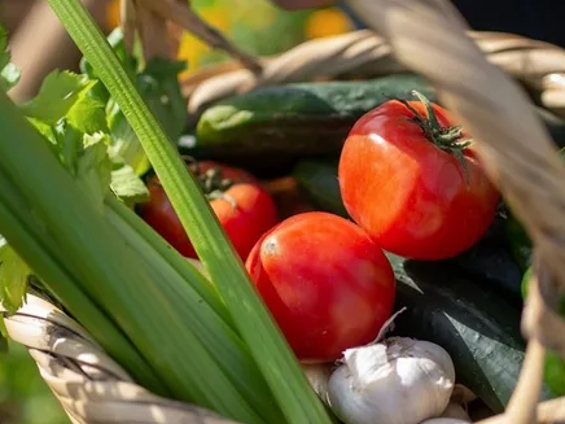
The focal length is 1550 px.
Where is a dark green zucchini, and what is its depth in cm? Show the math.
Position in the image: (303, 121)
Edge pixels: (183, 136), (556, 117)
Span in pixels = √((556 − 183)² + (136 − 117)²) = 373 px
Physical span ≈ 18.6 cm
Depth = focal length × physical span ÷ span in pixels = 1550 × 18.6 ÷ 373 = 77.3 cm
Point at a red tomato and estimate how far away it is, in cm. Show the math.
Position in the image: (415, 183)
Edge pixels: (358, 121), (472, 245)
Span in pixels = √((472 − 358)² + (245 − 121)²) = 168 px
Physical span ≈ 7.5 cm
Depth = focal length × physical span ÷ span in pixels = 1550 × 7.5 ÷ 168 = 69.2 cm
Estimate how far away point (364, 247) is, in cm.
69.0
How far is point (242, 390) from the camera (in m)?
0.651
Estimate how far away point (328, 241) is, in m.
0.684
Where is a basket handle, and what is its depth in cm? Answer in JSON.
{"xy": [490, 129], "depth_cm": 53.7}
